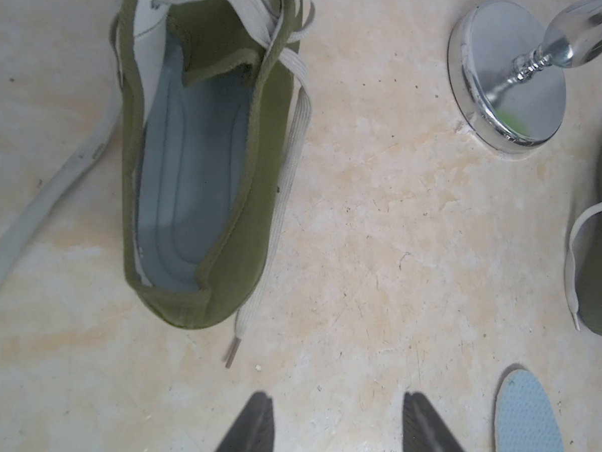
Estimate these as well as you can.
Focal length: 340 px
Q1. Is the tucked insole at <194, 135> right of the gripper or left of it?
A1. left

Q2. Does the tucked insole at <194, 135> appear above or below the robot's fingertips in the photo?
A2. above

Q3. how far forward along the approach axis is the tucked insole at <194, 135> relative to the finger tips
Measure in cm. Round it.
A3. ~12 centimetres

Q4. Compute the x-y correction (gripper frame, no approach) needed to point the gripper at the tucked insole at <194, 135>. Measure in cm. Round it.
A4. 7 centimetres to the left, then 4 centimetres up

